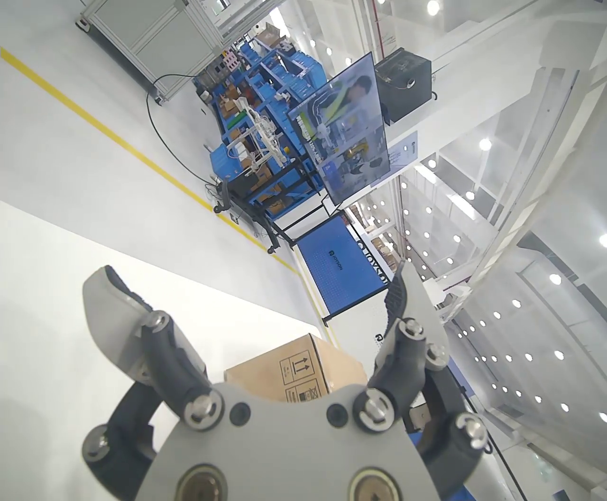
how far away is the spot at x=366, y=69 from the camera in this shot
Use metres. 1.76
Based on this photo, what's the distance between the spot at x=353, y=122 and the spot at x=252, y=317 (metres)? 2.20
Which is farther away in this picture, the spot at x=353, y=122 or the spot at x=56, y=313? spot at x=353, y=122
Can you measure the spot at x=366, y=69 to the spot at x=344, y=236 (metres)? 2.37
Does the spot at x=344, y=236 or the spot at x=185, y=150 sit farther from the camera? spot at x=344, y=236
